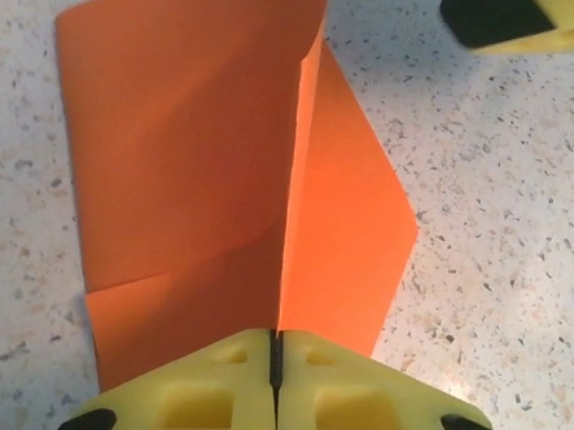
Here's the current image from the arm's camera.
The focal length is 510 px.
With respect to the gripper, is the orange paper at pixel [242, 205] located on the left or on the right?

Left

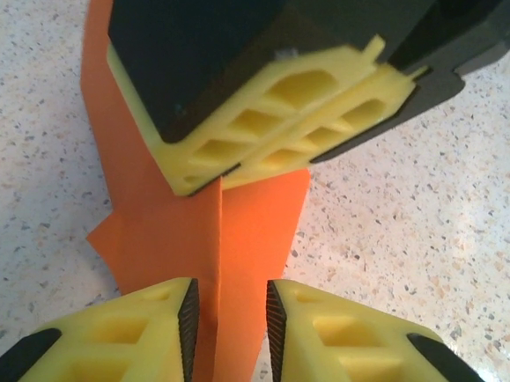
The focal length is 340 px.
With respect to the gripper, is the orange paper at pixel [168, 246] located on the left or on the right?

Left

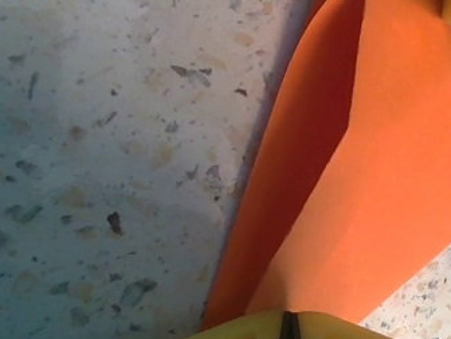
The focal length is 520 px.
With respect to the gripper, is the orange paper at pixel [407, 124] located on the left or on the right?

Right

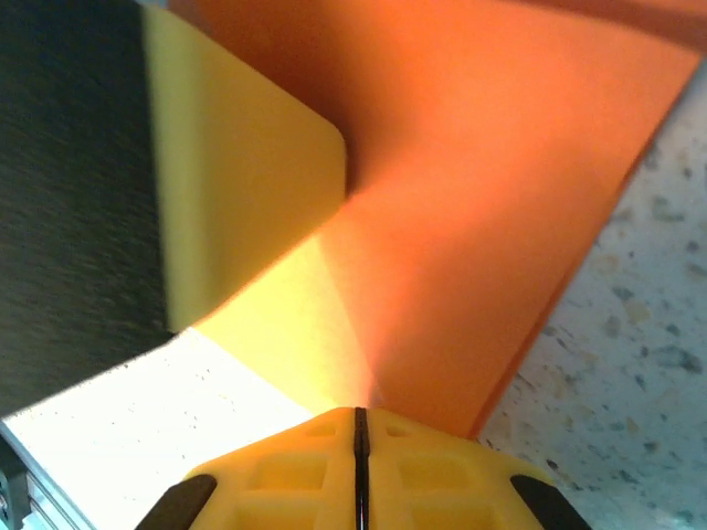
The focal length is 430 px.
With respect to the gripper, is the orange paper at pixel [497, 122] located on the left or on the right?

Right

